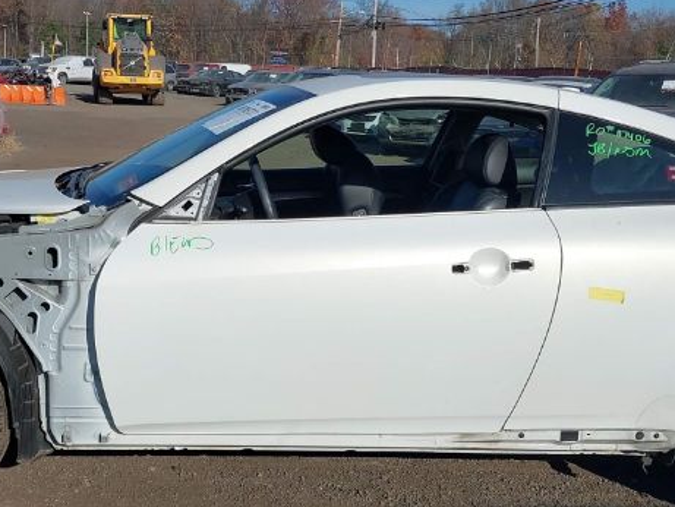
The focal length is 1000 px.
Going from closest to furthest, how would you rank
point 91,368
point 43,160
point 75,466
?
point 91,368 < point 75,466 < point 43,160

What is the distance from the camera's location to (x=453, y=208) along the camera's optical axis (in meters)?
4.12

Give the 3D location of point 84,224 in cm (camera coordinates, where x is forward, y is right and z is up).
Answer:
(370, -95, 11)

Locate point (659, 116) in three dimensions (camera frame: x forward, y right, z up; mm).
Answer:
(4147, 1282, 542)

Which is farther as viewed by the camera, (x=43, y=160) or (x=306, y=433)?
(x=43, y=160)

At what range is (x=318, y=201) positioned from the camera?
4.47 m

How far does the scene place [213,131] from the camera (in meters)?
4.20

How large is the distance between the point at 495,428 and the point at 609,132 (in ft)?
4.07

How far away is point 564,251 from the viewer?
3795 mm

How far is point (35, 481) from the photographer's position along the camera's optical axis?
13.6 feet

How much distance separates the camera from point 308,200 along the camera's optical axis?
449 cm

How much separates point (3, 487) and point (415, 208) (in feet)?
6.85

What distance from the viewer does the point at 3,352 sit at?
11.9 ft

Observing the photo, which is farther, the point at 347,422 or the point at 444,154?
the point at 444,154

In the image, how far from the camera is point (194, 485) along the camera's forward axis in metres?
4.22

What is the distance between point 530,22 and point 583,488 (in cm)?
7673

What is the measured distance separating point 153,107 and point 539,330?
136 ft

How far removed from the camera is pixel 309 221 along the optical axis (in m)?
3.75

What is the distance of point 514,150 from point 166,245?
4.95ft

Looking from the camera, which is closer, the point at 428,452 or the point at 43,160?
the point at 428,452

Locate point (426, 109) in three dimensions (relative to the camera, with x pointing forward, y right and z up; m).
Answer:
(4.10, 0.35, 0.58)

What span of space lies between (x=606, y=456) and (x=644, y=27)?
2887 inches

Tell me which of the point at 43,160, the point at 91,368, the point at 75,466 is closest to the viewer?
the point at 91,368
